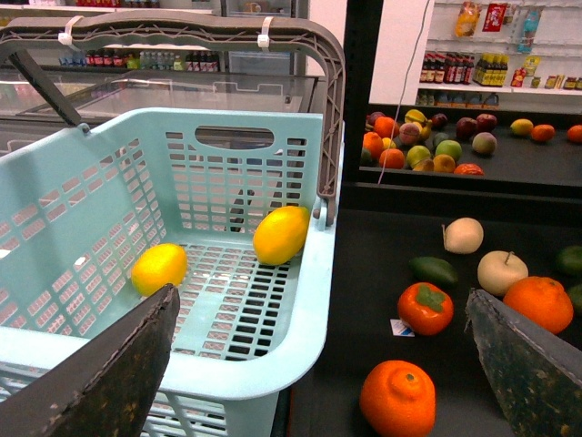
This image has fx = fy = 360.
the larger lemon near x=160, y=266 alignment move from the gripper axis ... 157 millimetres left, 181 millimetres down.
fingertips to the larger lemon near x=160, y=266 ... 352 millimetres.
